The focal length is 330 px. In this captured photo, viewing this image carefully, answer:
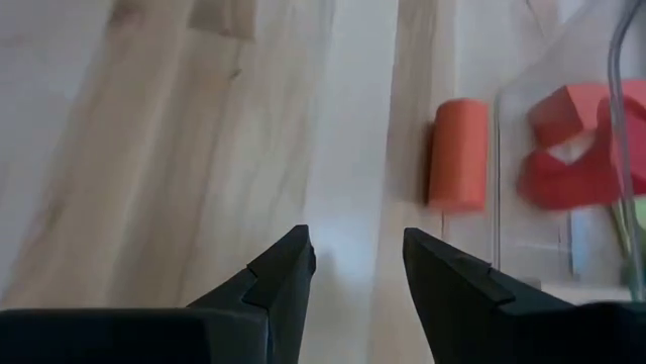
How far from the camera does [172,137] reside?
0.182 meters

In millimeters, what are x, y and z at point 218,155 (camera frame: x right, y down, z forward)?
(-61, -16, 184)

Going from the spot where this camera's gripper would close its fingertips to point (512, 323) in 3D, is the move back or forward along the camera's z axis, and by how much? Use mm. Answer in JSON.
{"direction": "back", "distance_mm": 56}

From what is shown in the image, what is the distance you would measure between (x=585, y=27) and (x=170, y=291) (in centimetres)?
34.9

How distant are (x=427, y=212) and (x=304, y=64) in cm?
11.9

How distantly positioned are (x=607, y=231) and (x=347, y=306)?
0.179 meters

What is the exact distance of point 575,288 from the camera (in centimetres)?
19.9

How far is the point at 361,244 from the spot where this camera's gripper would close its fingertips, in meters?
0.077

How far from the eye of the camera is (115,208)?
0.167m

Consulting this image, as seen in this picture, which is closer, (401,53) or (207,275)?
(207,275)

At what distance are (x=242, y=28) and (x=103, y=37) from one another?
8.0 cm

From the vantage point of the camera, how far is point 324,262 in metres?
0.178

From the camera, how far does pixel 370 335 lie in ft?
0.567

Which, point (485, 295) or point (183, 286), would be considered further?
point (183, 286)

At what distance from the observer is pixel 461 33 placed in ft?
0.774

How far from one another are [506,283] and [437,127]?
14.2cm

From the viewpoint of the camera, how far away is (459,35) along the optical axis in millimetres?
235

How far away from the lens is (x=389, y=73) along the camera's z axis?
216 millimetres

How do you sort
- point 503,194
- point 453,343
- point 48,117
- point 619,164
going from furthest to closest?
point 503,194 → point 48,117 → point 619,164 → point 453,343

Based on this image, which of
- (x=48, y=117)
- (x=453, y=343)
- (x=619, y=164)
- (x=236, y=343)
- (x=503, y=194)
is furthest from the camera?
(x=503, y=194)

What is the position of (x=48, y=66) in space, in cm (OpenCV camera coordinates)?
(-15.4, -6.5, 18.0)

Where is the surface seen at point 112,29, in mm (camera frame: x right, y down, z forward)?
(-127, -91, 192)

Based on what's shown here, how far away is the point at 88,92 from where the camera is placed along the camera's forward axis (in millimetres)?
180

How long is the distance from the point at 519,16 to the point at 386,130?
153 mm

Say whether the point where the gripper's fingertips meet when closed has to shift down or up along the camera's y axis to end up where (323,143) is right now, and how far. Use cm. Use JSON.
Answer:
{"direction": "up", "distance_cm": 4.3}

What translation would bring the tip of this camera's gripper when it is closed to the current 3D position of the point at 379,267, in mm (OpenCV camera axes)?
(18, 27, 74)

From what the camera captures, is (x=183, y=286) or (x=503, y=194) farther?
(x=503, y=194)
